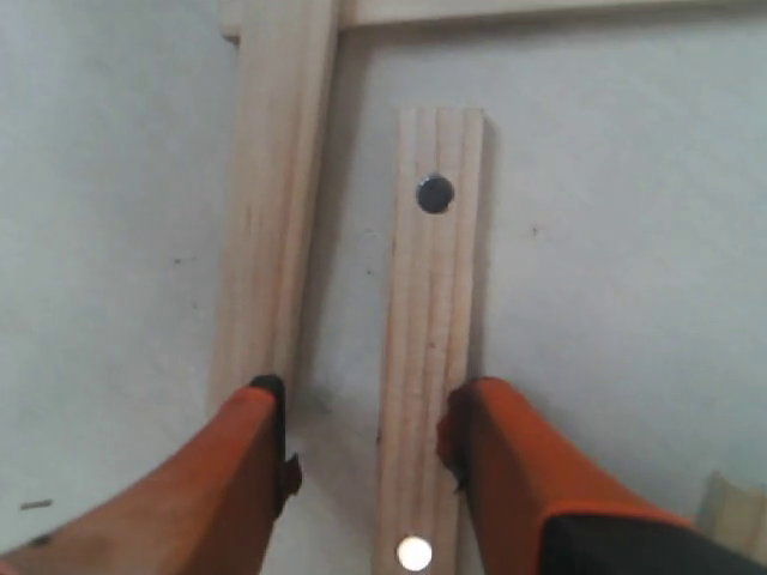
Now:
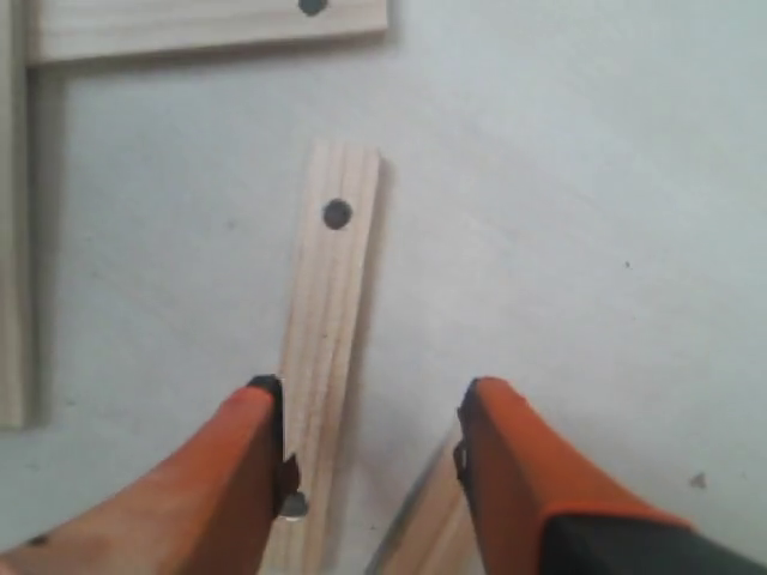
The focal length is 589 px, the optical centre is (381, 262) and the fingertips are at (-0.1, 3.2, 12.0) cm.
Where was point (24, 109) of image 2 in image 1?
[330, 76]
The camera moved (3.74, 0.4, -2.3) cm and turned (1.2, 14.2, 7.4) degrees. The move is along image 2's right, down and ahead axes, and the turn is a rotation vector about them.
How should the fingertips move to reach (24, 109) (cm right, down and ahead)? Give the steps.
Same point in image 1: (330, 76)
Lens distortion: small
With the camera's turn undone = (330, 76) rotated by (-1.2, -14.2, -7.4) degrees = (153, 97)
Disparity in x = 153 - 24 = 129 px
Pixels from centre = 153 - 381 = -228 px
Depth = (focal length * move right - pixels from centre * move ahead) / disparity = (589 * 3.74 - (-228) * (-2.3)) / 129 = (2202.86 - 524.4) / 129 = 1678.46 / 129 = 13.0 cm
Right of the camera = (x - centre x) * depth / focal length = (24 - 381) * 13.0 / 589 = -7.9 cm
Down from the camera = (y - centre y) * depth / focal length = (109 - 262) * 13.0 / 589 = -3.4 cm
Offset = (right, down, depth) - fingertips = (-7.9, -3.4, 13.0) - (-0.1, 3.2, 12.0) = (-7.8, -6.6, 1.0) cm
Between the fingers? no
